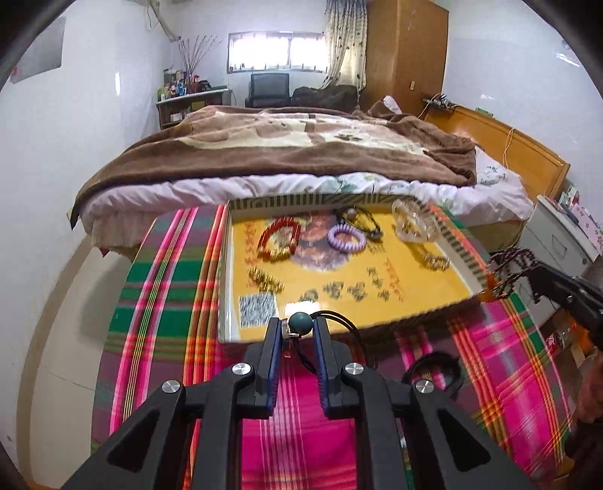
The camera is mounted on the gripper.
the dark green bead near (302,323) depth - 11.5 centimetres
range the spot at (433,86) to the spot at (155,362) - 254.3 centimetres
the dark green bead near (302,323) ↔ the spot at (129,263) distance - 122.1 centimetres
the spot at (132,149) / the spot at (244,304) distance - 74.0 centimetres
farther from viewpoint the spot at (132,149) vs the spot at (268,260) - the spot at (132,149)
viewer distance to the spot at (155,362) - 17.7 centimetres
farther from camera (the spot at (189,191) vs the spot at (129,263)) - the spot at (129,263)
